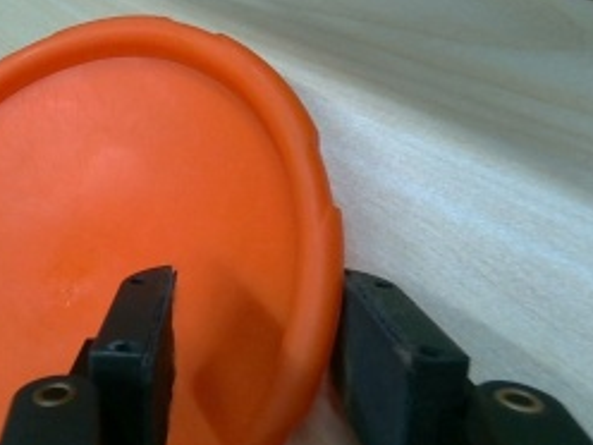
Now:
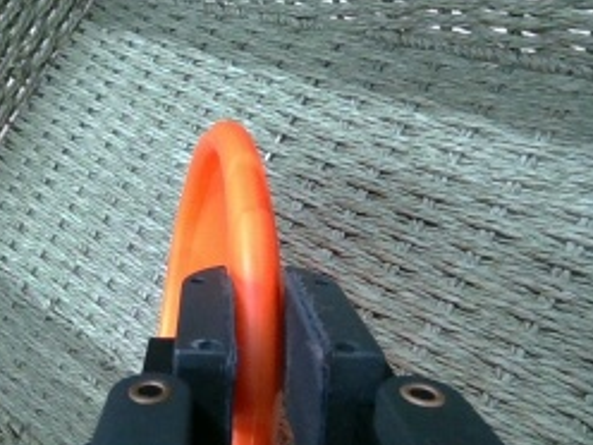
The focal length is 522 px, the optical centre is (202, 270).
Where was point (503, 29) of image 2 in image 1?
out of view
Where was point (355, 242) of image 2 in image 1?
out of view
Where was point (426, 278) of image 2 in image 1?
out of view
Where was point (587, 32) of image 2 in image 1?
out of view
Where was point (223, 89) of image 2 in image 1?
out of view
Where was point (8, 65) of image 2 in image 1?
out of view
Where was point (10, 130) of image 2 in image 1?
out of view
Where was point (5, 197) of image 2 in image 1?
out of view
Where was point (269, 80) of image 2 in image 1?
out of view
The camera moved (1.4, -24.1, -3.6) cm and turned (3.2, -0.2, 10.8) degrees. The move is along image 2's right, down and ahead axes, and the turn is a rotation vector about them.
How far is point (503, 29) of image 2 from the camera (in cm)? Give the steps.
Match in image 1: out of view, so can't triangulate
Estimated depth ≈ 20.2 cm
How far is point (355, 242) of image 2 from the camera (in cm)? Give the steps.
Match in image 1: out of view, so can't triangulate
Estimated depth ≈ 22.0 cm
